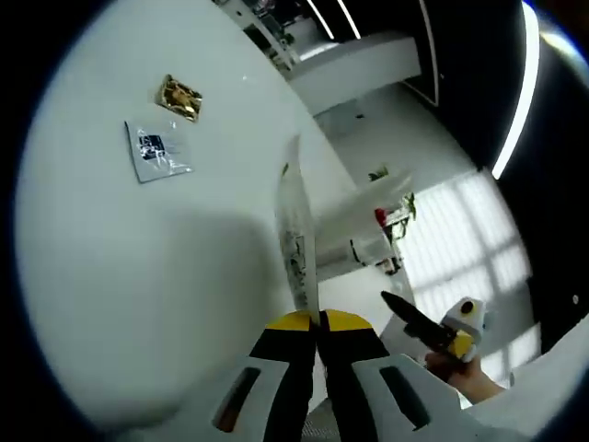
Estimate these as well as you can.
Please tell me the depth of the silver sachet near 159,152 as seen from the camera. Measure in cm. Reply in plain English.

From the lens, the silver sachet near 159,152 is about 11.5 cm away.

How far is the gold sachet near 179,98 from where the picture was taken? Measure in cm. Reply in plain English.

Seen from the camera, the gold sachet near 179,98 lies at a depth of 14.2 cm.

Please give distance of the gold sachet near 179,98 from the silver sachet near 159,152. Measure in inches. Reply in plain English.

The silver sachet near 159,152 lies at a distance from the gold sachet near 179,98 of about 3.6 in.

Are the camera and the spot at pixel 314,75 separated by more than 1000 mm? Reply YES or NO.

YES

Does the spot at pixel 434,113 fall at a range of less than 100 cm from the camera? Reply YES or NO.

NO

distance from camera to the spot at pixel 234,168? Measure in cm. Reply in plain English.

From the lens, the spot at pixel 234,168 is about 20.9 cm away.

